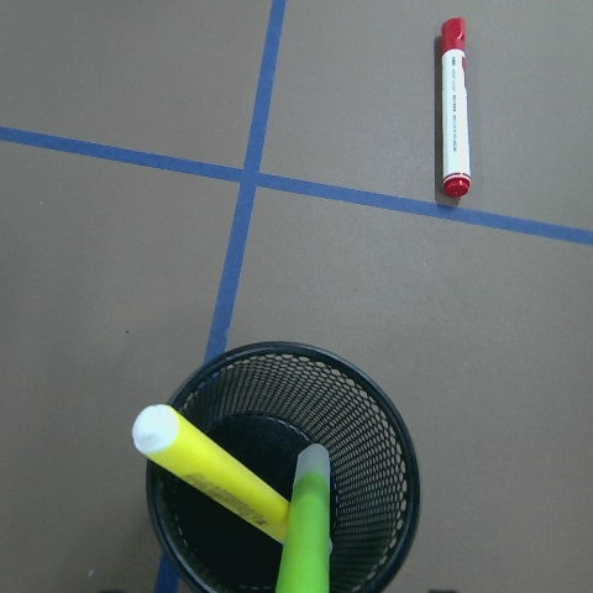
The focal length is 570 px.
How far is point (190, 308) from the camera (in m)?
0.315
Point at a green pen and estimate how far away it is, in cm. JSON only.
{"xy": [305, 549], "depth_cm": 18.0}
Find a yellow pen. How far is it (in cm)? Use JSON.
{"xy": [168, 439], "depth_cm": 17.0}
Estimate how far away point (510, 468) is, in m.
0.288
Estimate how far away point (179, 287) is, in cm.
32.0
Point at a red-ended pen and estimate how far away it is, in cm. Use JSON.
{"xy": [456, 182], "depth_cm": 34.5}
